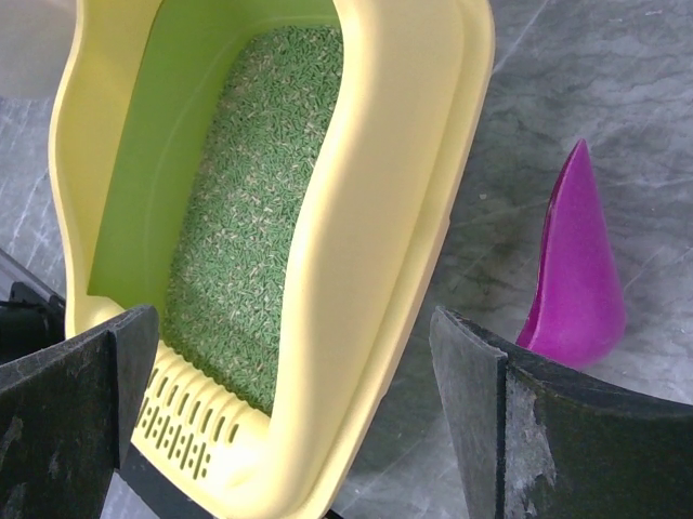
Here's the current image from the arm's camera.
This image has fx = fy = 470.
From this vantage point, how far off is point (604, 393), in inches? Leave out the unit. 3.2
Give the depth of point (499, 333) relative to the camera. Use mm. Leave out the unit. 297
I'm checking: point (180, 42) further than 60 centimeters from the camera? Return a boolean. false
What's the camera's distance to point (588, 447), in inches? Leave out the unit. 2.7
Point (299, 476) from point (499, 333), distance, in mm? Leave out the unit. 146
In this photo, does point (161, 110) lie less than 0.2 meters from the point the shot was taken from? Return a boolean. false
